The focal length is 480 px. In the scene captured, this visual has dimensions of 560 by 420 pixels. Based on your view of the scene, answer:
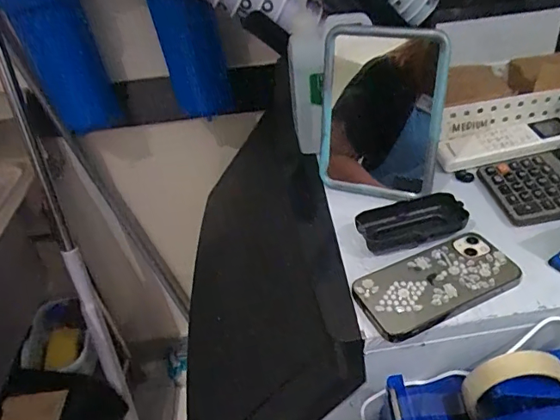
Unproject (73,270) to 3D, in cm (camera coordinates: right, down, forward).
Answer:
(-42.3, 12.5, 102.9)

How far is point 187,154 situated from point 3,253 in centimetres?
51.2

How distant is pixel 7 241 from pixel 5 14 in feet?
1.892

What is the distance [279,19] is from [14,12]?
454 mm

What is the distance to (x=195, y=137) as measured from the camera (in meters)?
1.090

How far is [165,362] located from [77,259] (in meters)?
0.576

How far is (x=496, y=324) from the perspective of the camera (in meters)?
0.422

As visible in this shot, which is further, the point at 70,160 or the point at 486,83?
the point at 70,160

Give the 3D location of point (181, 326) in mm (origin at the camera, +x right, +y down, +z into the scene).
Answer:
(-287, 343, 1450)

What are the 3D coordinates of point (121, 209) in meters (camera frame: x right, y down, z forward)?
(-0.364, -0.001, 1.146)

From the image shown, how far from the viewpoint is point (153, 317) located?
1409mm

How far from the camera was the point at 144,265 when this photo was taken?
4.212ft

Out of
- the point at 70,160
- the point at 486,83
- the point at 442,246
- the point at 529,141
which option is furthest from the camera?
the point at 70,160

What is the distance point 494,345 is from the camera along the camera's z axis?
439 mm

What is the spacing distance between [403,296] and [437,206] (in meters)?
0.129

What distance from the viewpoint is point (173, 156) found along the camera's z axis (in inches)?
45.68

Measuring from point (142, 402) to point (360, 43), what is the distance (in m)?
1.262

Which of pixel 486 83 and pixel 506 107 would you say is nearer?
pixel 506 107

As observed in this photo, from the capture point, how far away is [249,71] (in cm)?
93.7

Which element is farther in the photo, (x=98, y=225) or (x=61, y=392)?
(x=98, y=225)

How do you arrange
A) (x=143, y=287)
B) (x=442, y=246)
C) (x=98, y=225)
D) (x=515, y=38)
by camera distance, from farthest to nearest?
(x=143, y=287) > (x=98, y=225) > (x=515, y=38) > (x=442, y=246)

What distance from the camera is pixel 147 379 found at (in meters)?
1.469

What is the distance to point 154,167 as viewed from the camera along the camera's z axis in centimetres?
120.7
